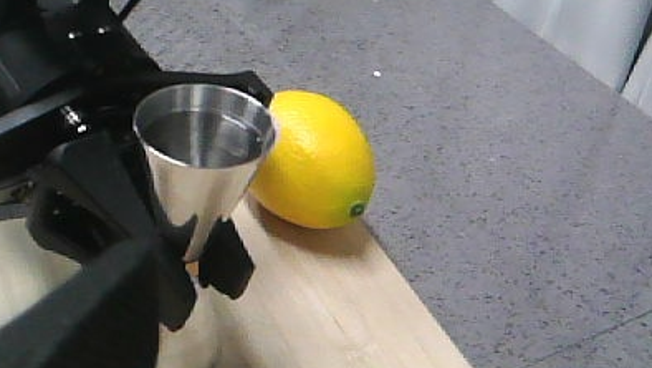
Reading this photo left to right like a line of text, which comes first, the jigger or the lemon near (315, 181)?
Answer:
the jigger
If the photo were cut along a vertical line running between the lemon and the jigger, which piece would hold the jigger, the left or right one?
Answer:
left
